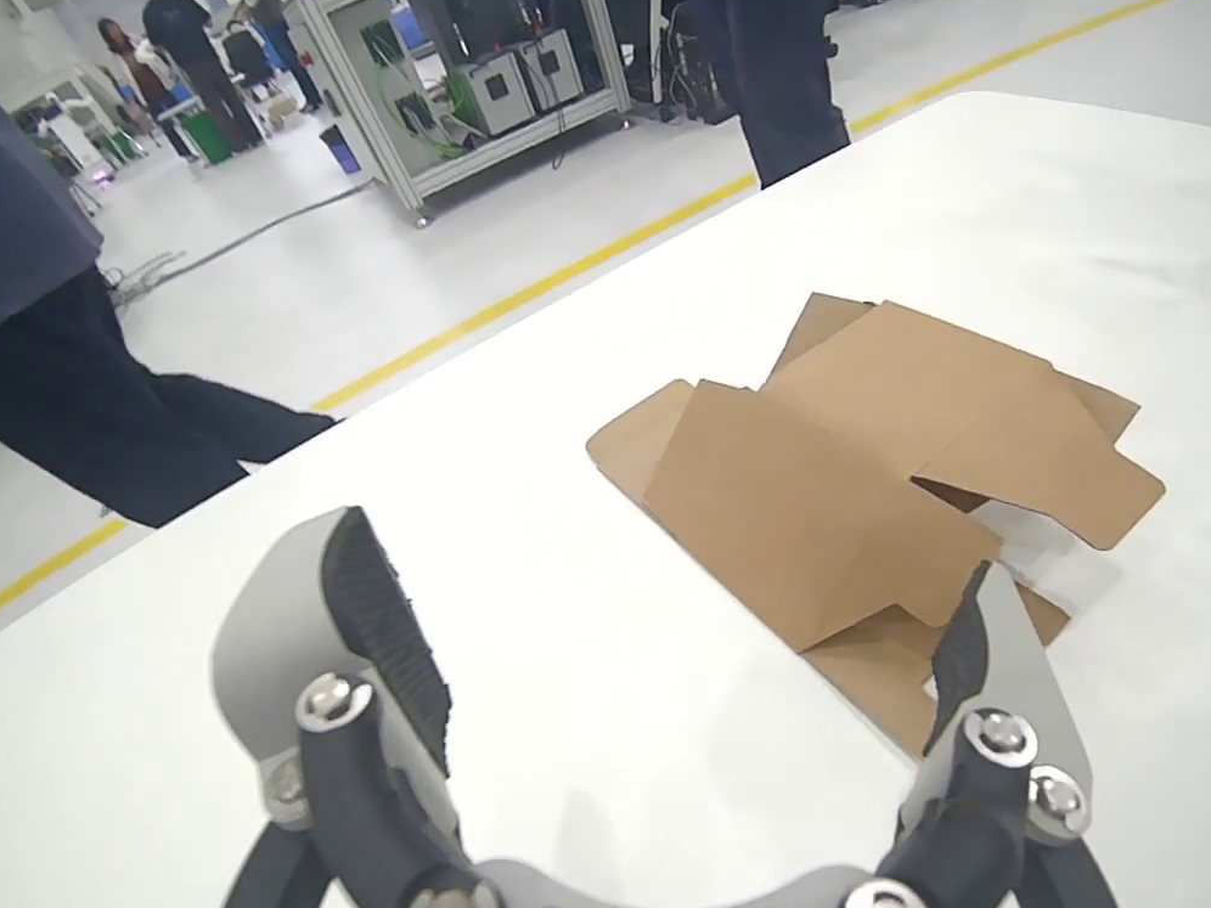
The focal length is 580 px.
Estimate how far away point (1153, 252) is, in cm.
32.8
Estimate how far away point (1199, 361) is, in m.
0.270
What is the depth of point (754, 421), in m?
0.247
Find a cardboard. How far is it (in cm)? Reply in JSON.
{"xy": [826, 490], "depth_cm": 22.1}
